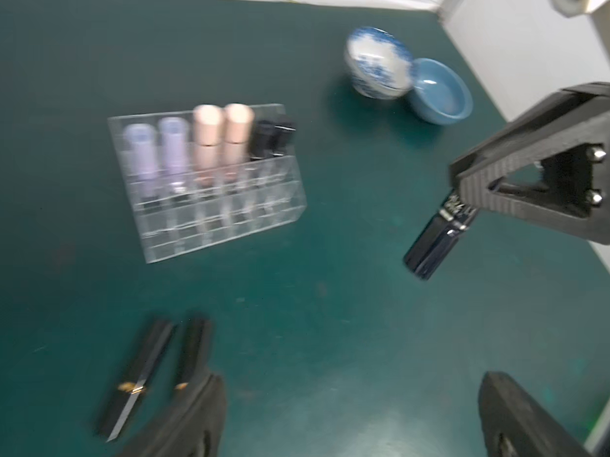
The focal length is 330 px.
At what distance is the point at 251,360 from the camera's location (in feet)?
1.026

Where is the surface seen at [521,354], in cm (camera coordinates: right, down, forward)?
(28.1, 15.3, 40.1)

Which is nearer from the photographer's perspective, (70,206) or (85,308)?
(85,308)

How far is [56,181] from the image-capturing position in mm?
320

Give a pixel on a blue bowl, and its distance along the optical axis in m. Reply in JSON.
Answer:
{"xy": [440, 90], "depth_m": 0.526}

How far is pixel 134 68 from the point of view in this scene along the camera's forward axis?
15.18 inches

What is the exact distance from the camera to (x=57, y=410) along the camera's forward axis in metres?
0.268

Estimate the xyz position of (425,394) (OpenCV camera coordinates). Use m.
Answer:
(0.129, 0.165, 0.347)

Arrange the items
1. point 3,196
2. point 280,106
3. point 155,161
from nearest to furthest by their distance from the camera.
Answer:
point 155,161 < point 3,196 < point 280,106

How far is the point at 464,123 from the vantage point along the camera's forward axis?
0.544m

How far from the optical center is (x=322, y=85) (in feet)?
1.527

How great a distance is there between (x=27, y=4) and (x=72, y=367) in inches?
13.85

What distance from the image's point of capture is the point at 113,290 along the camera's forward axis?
0.303 metres

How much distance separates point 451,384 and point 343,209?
223 millimetres

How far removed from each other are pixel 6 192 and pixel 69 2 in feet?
0.744

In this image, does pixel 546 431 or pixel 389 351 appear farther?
pixel 389 351

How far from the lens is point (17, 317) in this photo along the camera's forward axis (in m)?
0.280

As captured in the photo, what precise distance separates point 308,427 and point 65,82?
0.389 meters
